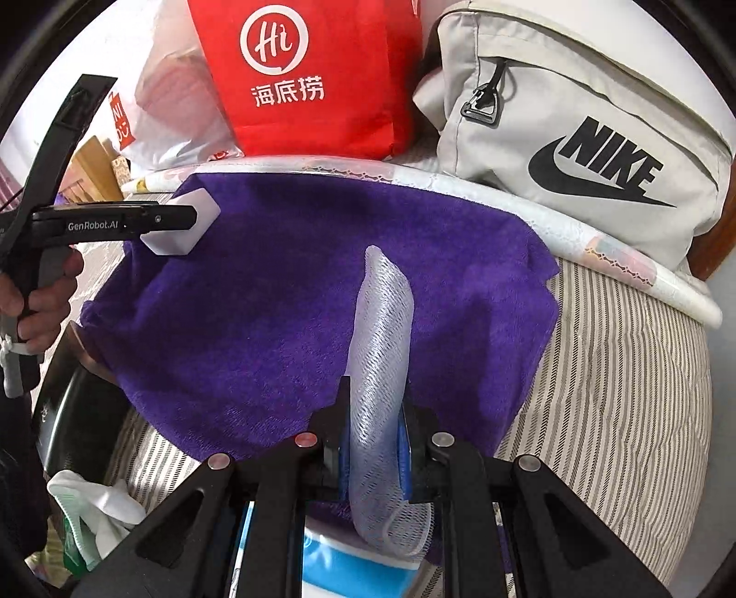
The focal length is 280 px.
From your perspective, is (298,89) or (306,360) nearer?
(306,360)

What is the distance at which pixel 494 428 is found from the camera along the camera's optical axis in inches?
4.75

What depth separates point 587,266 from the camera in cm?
18.5

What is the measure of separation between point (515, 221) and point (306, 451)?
0.602ft

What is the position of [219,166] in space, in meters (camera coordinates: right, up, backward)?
(-0.170, 0.161, -0.249)

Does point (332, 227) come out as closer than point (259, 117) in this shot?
Yes

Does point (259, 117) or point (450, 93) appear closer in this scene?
point (450, 93)

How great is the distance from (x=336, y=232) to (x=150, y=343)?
18.4 centimetres

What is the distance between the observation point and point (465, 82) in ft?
0.560

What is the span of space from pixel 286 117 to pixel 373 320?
0.279 meters

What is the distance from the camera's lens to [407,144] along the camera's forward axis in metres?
0.268

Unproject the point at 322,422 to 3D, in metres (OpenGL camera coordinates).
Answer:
(-0.017, -0.036, -0.087)

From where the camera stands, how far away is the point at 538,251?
163 millimetres

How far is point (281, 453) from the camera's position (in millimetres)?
70

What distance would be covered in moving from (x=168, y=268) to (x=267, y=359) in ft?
0.521

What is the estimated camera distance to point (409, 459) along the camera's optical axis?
2.88 inches

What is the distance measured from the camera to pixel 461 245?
188mm
